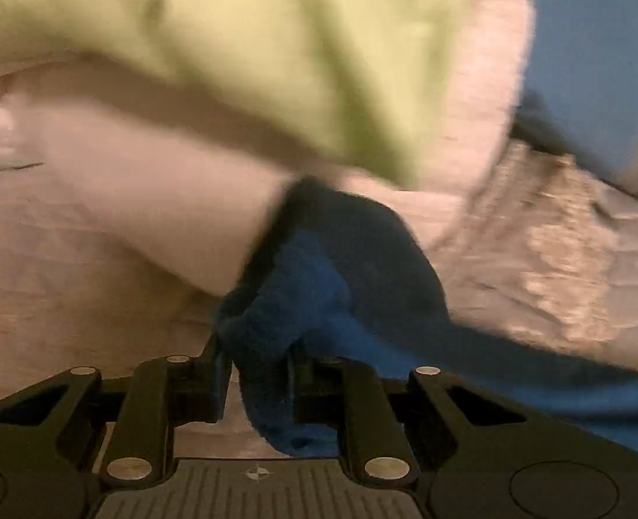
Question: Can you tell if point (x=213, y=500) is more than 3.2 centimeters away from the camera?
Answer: yes

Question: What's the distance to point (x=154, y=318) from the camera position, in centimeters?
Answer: approximately 26.1 centimeters

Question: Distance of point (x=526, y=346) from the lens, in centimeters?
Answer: approximately 23.8 centimeters

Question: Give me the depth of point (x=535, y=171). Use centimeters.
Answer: approximately 34.1 centimeters

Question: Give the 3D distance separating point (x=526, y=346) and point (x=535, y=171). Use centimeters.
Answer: approximately 17.6 centimeters

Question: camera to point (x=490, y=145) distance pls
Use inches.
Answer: approximately 11.5 inches

